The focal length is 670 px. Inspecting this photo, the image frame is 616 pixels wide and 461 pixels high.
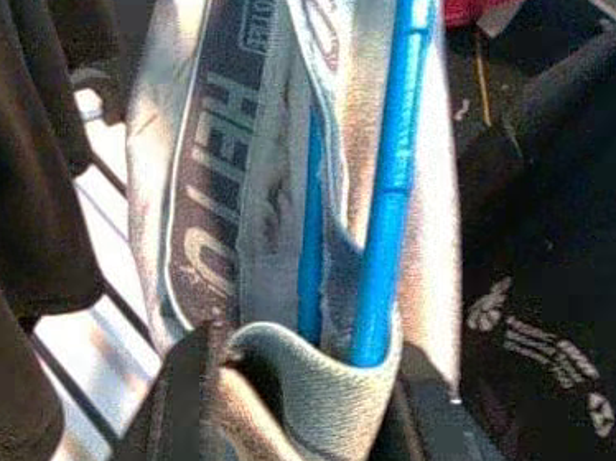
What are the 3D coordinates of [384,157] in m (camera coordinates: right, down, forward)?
(0.009, -0.009, 0.082)

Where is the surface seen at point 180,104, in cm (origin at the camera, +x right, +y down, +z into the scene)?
(-3.2, -3.1, 16.4)

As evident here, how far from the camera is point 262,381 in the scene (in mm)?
84

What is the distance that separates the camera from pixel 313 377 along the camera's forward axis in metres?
0.080

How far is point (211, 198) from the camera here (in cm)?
14.9

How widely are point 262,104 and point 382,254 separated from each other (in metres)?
0.075

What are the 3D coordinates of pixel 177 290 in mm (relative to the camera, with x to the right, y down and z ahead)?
(-30, 14, 148)

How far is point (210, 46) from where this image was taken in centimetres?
16.4

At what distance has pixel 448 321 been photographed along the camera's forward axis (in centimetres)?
9.7

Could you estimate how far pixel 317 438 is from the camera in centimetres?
8.1

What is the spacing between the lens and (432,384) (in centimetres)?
8.2

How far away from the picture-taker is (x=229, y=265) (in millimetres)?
141

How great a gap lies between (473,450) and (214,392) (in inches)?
1.19

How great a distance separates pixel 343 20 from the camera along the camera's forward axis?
0.358 ft
